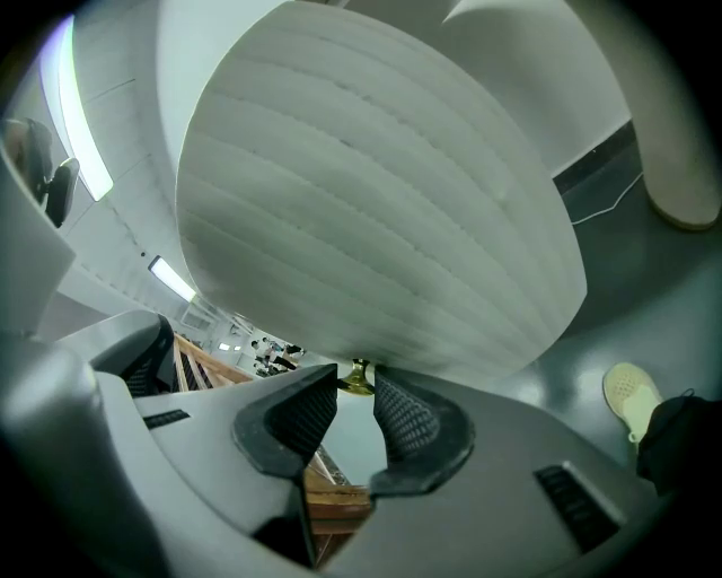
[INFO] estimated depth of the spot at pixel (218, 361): 6 ft
